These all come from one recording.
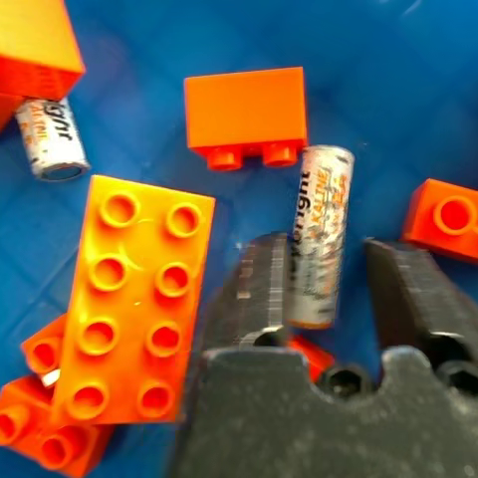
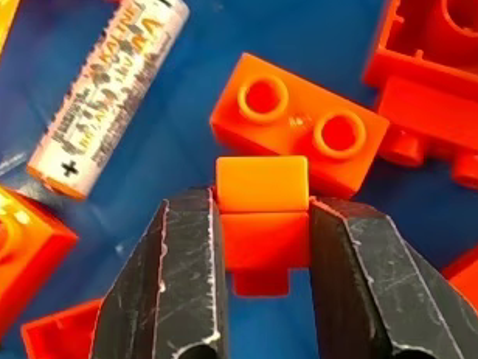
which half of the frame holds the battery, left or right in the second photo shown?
Left.
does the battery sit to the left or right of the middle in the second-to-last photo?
Right.
